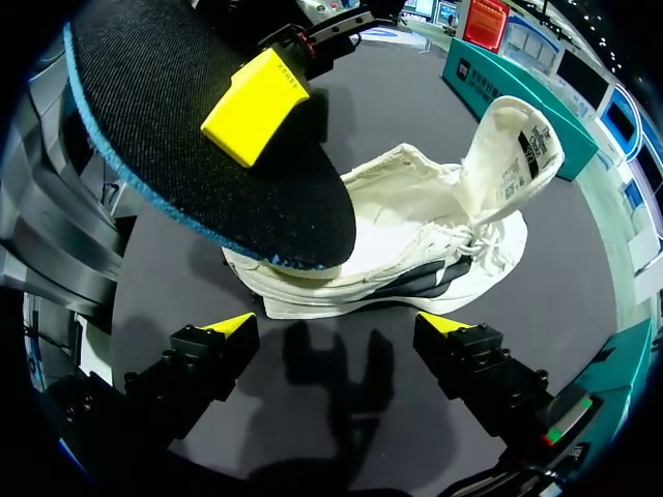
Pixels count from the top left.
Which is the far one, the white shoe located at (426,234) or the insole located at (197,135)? The white shoe.
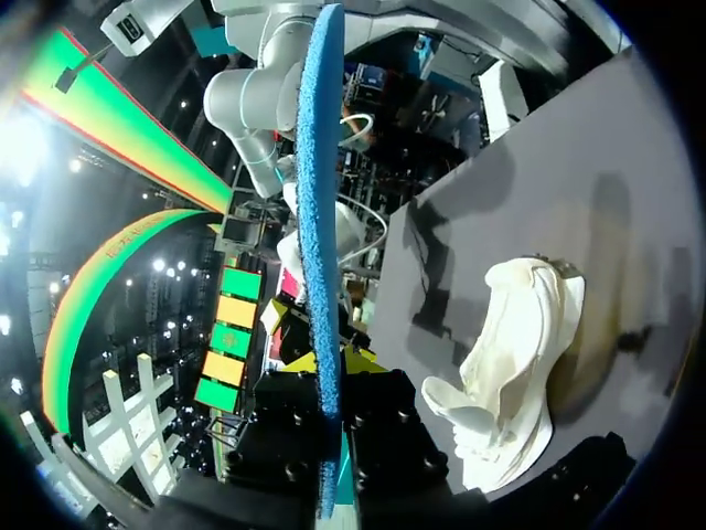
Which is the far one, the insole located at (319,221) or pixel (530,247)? Pixel (530,247).
